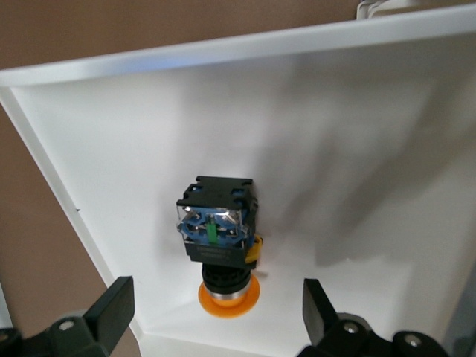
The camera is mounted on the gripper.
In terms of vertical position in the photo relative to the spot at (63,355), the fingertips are further up.
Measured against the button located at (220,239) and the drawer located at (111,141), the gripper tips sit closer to the button.
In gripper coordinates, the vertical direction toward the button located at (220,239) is up.
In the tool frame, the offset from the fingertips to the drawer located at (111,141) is 0.069 m left, 0.081 m up and 0.026 m forward.
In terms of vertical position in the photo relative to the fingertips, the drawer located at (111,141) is further up.
